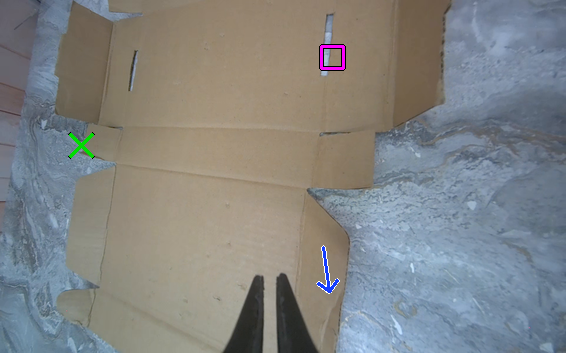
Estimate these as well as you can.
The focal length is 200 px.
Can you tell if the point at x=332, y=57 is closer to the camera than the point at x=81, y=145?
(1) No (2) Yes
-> 2
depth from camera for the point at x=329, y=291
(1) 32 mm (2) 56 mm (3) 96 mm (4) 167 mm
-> 4
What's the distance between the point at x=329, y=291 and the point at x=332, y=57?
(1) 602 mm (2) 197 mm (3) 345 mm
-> 2
